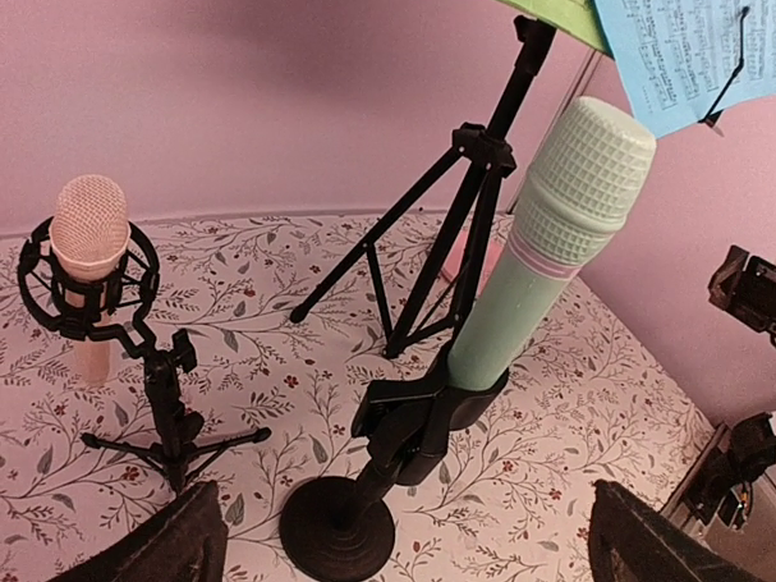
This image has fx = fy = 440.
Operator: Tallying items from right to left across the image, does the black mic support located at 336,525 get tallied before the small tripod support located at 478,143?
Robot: no
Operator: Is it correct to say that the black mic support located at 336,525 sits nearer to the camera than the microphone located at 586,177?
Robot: no
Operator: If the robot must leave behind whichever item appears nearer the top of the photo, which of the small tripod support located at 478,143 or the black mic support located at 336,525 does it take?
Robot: the black mic support
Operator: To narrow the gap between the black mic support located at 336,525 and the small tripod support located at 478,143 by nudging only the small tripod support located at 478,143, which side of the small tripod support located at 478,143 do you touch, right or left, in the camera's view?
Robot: right
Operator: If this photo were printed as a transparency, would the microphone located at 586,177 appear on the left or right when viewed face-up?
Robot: right
